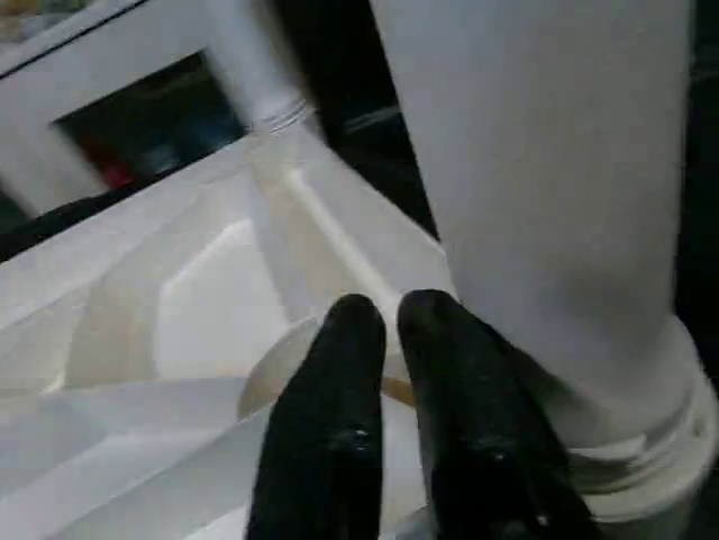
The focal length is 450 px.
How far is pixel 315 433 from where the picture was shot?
0.05 metres

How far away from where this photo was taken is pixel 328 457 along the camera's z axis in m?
0.05

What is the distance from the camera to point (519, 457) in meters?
0.04

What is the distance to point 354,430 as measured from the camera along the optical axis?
49 millimetres

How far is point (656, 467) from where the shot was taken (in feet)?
0.25

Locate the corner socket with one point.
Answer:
(280,371)

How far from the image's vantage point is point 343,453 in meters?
0.05
